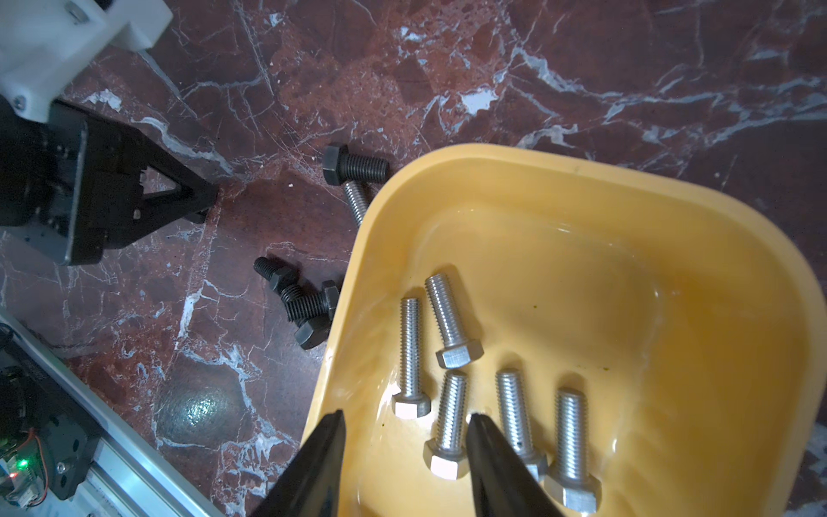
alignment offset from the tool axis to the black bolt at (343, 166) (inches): left: 1.6; up: 2.2
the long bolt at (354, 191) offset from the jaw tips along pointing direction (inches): 5.0
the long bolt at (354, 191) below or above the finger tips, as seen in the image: above
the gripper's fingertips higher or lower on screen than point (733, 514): higher
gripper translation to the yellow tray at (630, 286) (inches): right: 4.8; up: 0.3; forward: 2.8
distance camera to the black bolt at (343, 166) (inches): 7.3
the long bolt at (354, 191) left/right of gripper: left
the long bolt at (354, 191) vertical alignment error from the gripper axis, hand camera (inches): up: 1.6
